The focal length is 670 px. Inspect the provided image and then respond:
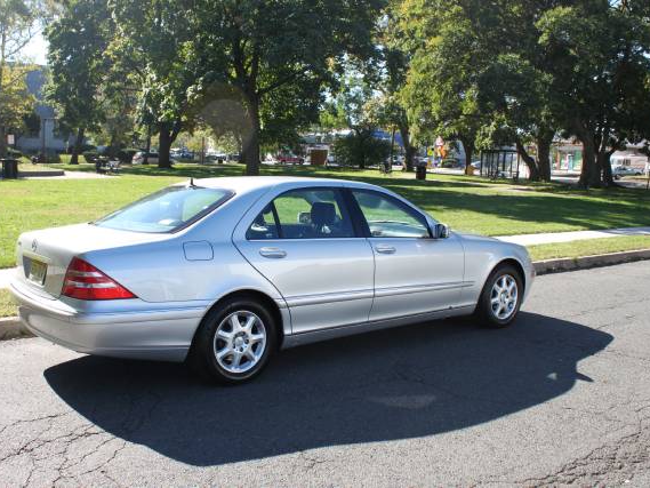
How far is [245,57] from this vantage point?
33.0 metres

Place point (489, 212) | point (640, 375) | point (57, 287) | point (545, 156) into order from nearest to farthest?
point (57, 287) → point (640, 375) → point (489, 212) → point (545, 156)

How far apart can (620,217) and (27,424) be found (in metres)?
20.0

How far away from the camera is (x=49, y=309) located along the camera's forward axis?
4555 millimetres

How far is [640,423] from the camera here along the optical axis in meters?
4.45

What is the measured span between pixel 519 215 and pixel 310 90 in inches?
602

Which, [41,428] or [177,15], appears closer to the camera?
[41,428]

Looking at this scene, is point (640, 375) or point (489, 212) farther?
point (489, 212)

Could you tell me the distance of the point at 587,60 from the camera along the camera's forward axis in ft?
84.7

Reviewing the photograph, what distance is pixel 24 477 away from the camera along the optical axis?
135 inches

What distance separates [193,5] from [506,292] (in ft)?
82.5

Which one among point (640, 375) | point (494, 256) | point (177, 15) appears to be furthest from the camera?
point (177, 15)

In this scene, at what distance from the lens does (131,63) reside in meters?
40.1

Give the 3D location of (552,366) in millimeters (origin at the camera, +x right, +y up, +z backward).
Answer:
(1927, -1037, -5677)

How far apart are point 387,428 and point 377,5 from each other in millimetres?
27649

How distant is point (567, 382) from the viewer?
17.2 feet

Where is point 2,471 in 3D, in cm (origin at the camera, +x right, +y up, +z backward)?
(-170, -120, -349)

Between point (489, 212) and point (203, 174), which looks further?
point (203, 174)

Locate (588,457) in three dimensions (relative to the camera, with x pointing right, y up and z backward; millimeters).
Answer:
(1541, -1248, -3916)

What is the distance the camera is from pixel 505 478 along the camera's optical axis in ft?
11.9

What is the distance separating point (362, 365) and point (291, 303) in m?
0.95

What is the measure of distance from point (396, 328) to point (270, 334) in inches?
88.6

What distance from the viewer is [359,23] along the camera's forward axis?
2835 centimetres
